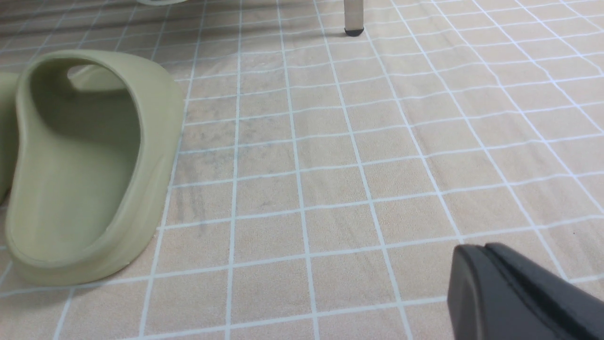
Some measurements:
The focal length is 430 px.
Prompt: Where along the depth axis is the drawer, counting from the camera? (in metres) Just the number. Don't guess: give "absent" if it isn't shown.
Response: absent

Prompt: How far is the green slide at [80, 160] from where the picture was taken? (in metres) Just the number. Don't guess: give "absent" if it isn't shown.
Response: 0.326

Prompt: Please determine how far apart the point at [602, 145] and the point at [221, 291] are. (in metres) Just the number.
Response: 0.292

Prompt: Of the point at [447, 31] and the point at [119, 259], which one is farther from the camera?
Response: point at [447, 31]

